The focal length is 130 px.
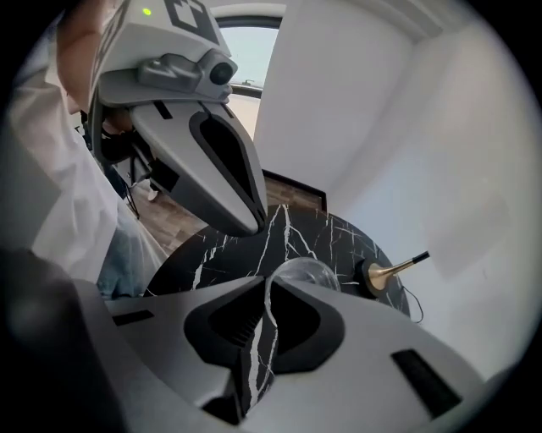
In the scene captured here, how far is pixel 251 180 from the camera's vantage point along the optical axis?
0.09 m

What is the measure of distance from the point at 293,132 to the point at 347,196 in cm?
82.3

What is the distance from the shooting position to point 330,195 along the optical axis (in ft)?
4.76

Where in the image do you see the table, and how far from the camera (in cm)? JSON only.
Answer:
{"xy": [237, 246], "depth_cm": 30.1}

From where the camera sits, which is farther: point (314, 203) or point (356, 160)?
point (314, 203)

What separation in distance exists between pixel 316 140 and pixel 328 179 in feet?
1.61

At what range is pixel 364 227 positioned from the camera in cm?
75.0

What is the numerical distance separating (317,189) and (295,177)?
12.47 inches

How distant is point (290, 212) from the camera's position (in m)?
0.41

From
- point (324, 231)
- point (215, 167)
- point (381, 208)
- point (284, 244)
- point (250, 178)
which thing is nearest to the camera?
point (215, 167)

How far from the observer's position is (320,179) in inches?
58.09

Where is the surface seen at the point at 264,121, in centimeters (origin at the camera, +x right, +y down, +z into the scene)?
(-7.0, -95.3, 113.0)

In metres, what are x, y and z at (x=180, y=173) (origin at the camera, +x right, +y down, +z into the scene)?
(-0.042, -0.019, 0.051)

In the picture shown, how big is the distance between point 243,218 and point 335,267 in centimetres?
34.4

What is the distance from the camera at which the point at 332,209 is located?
1.29 m

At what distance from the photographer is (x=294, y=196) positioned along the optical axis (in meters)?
1.55

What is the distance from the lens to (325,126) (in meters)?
1.02

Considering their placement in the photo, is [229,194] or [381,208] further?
[381,208]

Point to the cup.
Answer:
(304, 275)
